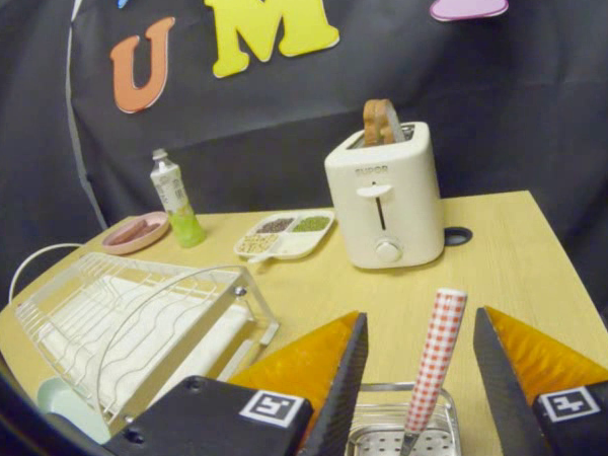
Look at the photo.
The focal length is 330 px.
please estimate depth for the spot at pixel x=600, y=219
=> 53.9 centimetres.
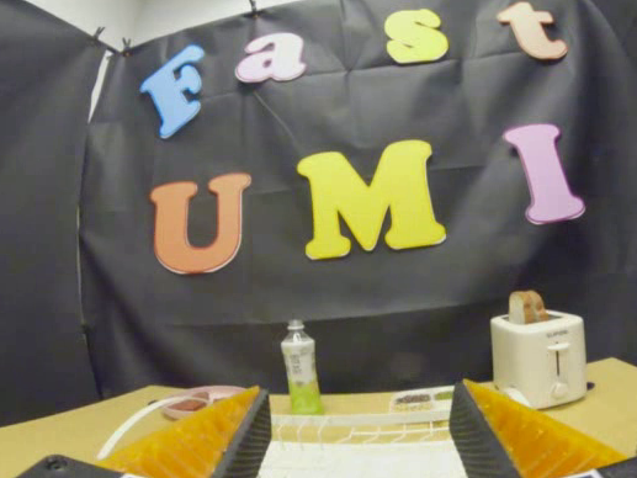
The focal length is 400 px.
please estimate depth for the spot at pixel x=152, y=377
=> 102.9 centimetres.
